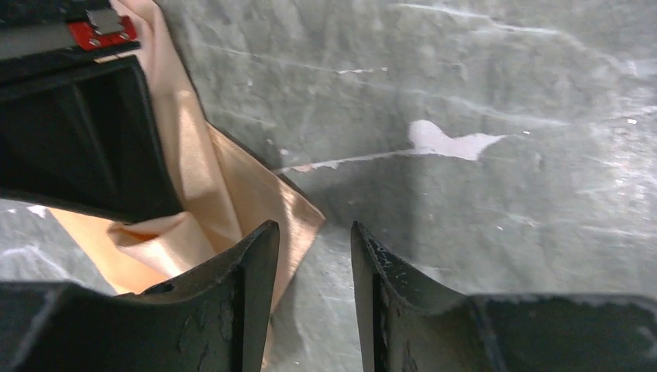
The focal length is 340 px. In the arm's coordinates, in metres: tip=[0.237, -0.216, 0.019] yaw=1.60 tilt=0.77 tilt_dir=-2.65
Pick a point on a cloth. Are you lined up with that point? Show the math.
Cloth: pixel (233, 197)
Going straight down, the gripper lands at: (323, 220)
Error right in the image ≈ -0.051 m
Error up in the image ≈ 0.005 m
Image right, in the arm's axes = (cos(yaw), sin(yaw)) = (cos(1.60), sin(1.60)) = (-0.029, 1.000)
Image up, in the arm's axes = (-sin(yaw), cos(yaw)) = (-1.000, -0.029)
Move = error right × image right + error up × image up = -0.051 × (-0.029, 1.000) + 0.005 × (-1.000, -0.029) = (-0.004, -0.051) m
Goal = tip + move = (0.237, -0.216) + (-0.004, -0.051) = (0.233, -0.267) m
Distance to move = √((-0.004)² + (-0.051)²) = 0.051 m
Lined up (within 0.02 m)? 0.051 ≥ 0.02, so no
